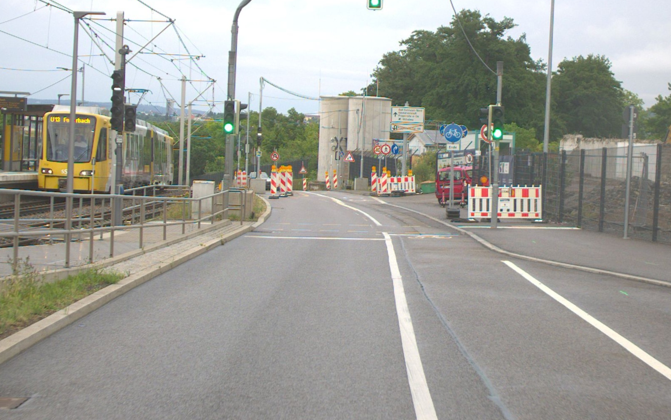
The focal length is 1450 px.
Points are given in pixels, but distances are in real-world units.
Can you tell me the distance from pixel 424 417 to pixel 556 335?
4.55m

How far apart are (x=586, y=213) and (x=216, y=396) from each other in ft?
101

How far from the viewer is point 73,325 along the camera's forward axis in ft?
43.6

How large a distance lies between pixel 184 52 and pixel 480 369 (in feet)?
152

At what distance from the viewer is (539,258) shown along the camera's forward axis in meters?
24.3

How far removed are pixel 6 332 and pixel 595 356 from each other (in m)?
4.76

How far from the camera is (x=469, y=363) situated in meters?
11.2

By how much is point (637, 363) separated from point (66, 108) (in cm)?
5701

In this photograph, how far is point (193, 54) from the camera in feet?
184

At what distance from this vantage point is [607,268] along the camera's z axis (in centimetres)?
2174

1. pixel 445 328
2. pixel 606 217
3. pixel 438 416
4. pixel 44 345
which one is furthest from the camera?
pixel 606 217

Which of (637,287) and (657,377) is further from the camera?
(637,287)

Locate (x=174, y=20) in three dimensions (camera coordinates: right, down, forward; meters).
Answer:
(-6.25, -7.31, 56.10)

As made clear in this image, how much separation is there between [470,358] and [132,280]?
690 centimetres

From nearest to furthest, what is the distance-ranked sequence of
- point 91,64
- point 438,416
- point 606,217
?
point 438,416 → point 91,64 → point 606,217

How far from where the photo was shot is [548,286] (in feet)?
61.8

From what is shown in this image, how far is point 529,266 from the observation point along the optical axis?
22.6 m

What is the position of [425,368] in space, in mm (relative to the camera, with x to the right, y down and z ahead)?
(679, 1187, 10970)

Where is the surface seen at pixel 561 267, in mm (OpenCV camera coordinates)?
(3503, 883, 22476)

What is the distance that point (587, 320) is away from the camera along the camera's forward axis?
576 inches

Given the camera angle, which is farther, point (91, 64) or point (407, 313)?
point (91, 64)

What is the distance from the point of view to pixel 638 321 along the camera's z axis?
14.6 meters

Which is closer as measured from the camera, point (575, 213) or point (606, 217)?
point (606, 217)
